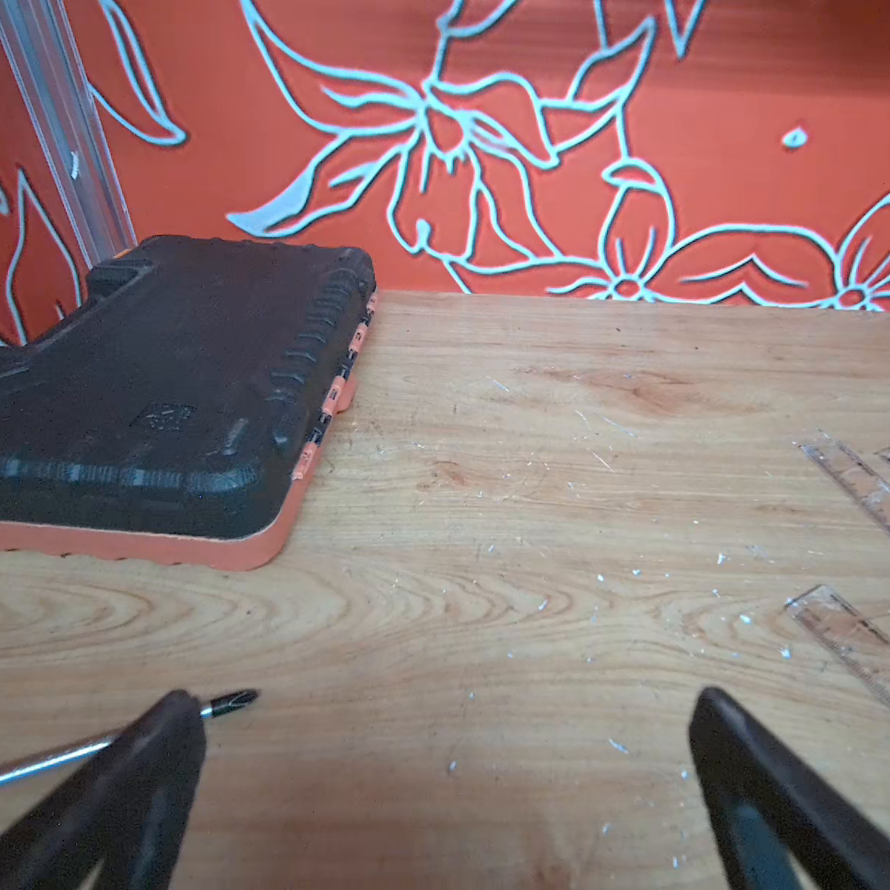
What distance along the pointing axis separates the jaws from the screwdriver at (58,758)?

Approximately 0.043 metres.

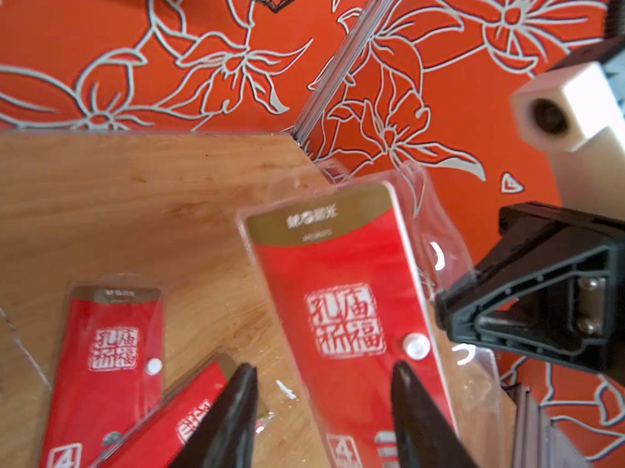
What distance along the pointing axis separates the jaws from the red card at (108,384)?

Approximately 0.109 metres.

